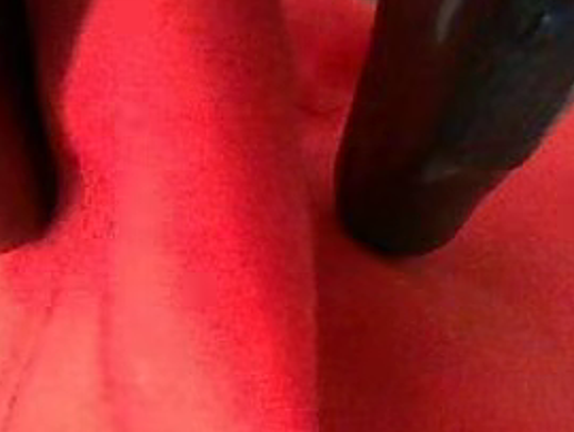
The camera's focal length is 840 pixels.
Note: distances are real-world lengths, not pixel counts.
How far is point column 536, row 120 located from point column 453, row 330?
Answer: Around 0.028 m.
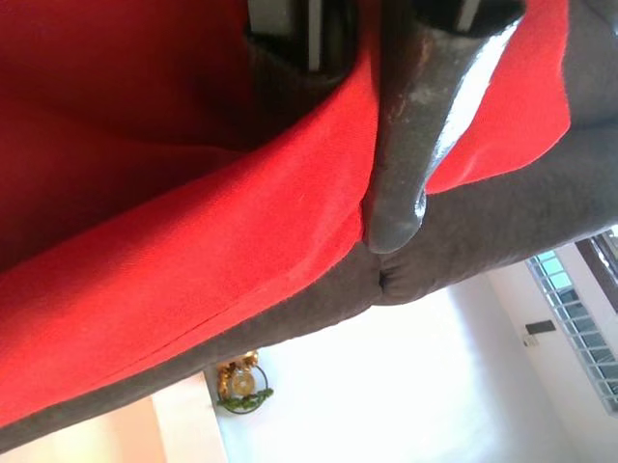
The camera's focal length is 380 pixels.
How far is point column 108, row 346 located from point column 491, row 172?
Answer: Around 0.096 m.
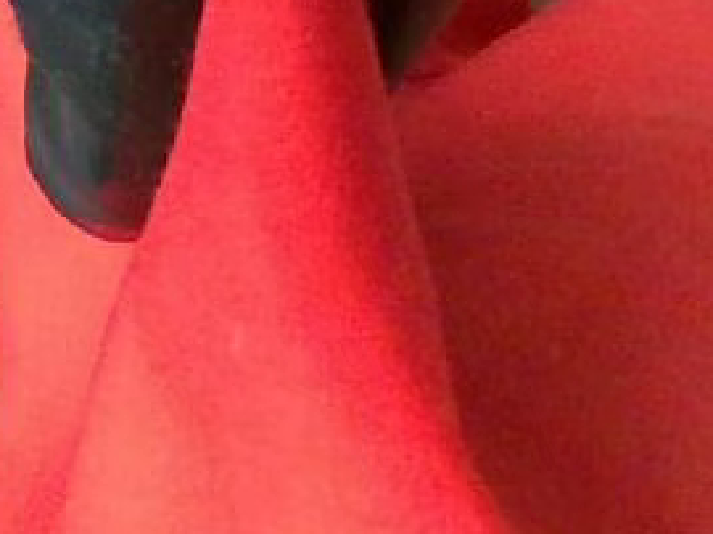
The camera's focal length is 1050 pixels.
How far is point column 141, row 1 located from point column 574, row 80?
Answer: Around 0.077 m.
